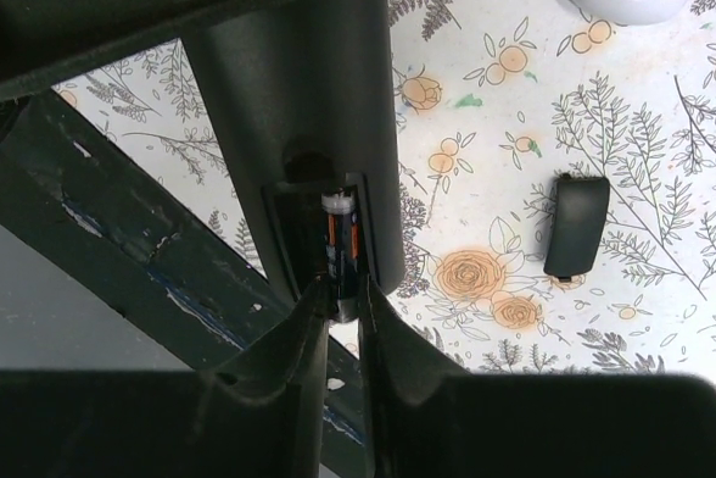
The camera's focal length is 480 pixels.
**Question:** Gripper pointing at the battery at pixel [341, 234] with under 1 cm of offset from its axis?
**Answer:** Nope

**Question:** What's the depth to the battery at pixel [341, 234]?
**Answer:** Approximately 13.4 cm.

